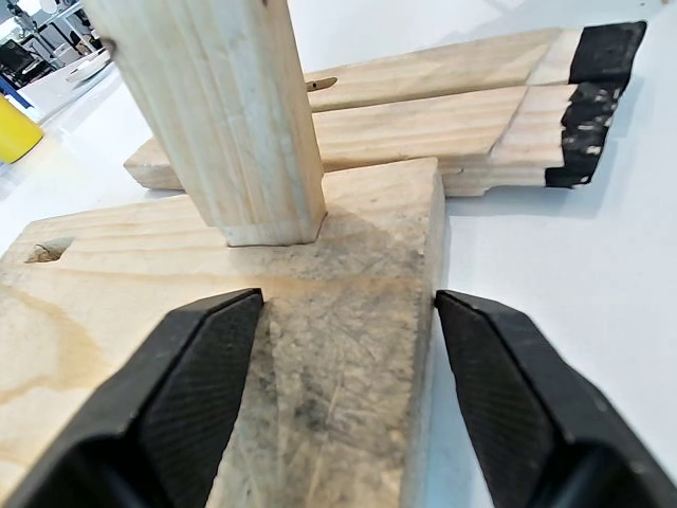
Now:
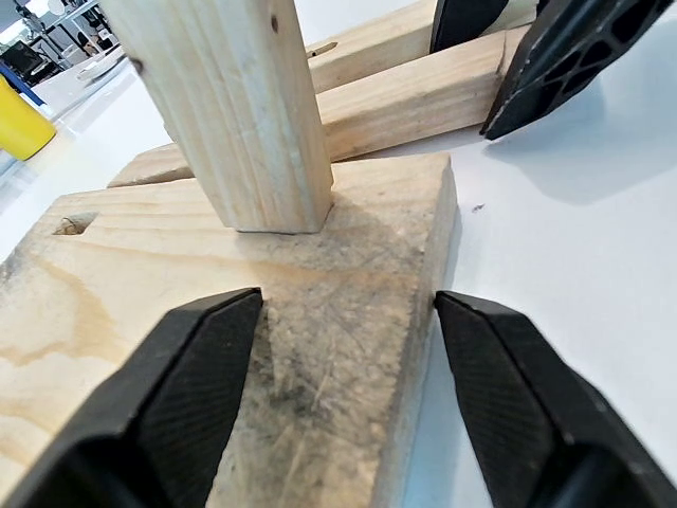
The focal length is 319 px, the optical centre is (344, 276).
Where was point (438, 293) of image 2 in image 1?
on the gripper
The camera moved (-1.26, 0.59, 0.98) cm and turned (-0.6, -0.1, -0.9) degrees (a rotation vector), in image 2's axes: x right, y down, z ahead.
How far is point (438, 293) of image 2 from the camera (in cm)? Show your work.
Match in image 1: it moves with the camera, so can't triangulate
Depth by eye ≈ 9.6 cm
